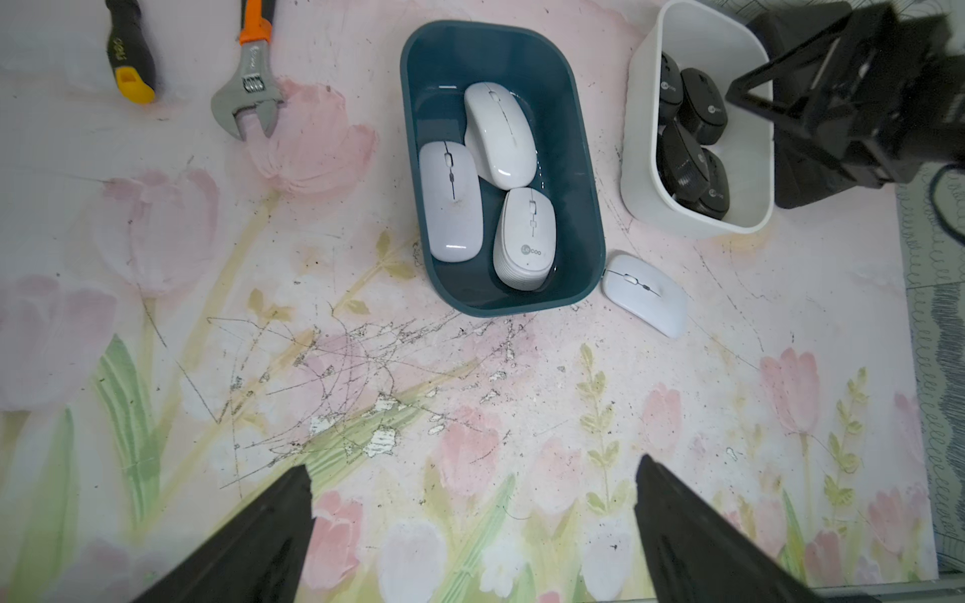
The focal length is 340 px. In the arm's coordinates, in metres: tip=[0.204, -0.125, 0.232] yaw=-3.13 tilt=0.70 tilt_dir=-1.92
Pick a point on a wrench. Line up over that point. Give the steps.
Wrench: pixel (249, 91)
Where the gripper would land: (406, 400)
Error right in the image: about -0.143 m
Error up in the image: about 0.249 m
Image right, in the arm's axes = (cos(yaw), sin(yaw)) = (cos(-3.13), sin(-3.13)) = (-1.000, -0.012)
Image up, in the arm's axes = (-sin(yaw), cos(yaw)) = (0.012, -1.000)
Move = error right * image right + error up * image up = -0.143 * (-1.000, -0.012) + 0.249 * (0.012, -1.000) = (0.146, -0.247) m
New position = tip + move = (0.204, -0.125) + (0.146, -0.247) = (0.350, -0.372) m
Distance to move = sqrt(0.146^2 + (-0.247)^2) = 0.287 m
Already lined up (within 0.02 m)? 0.287 >= 0.02, so no
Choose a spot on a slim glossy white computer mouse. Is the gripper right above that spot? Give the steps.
Slim glossy white computer mouse: pixel (641, 290)
Where the gripper would land: (406, 400)
Error right in the image: about 0.240 m
Error up in the image: about 0.100 m
Image right, in the arm's axes = (cos(yaw), sin(yaw)) = (cos(-3.13), sin(-3.13)) = (-1.000, -0.012)
Image up, in the arm's axes = (-sin(yaw), cos(yaw)) = (0.012, -1.000)
Move = error right * image right + error up * image up = 0.240 * (-1.000, -0.012) + 0.100 * (0.012, -1.000) = (-0.239, -0.103) m
New position = tip + move = (0.204, -0.125) + (-0.239, -0.103) = (-0.035, -0.228) m
Distance to move = sqrt((-0.239)^2 + (-0.103)^2) = 0.260 m
Lined up (within 0.02 m)? 0.260 >= 0.02, so no
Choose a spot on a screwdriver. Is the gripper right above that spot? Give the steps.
Screwdriver: pixel (128, 55)
Where the gripper would land: (406, 400)
Error right in the image: about -0.222 m
Error up in the image: about 0.252 m
Image right, in the arm's axes = (cos(yaw), sin(yaw)) = (cos(-3.13), sin(-3.13)) = (-1.000, -0.012)
Image up, in the arm's axes = (-sin(yaw), cos(yaw)) = (0.012, -1.000)
Move = error right * image right + error up * image up = -0.222 * (-1.000, -0.012) + 0.252 * (0.012, -1.000) = (0.225, -0.249) m
New position = tip + move = (0.204, -0.125) + (0.225, -0.249) = (0.429, -0.374) m
Distance to move = sqrt(0.225^2 + (-0.249)^2) = 0.336 m
Lined up (within 0.02 m)? 0.336 >= 0.02, so no
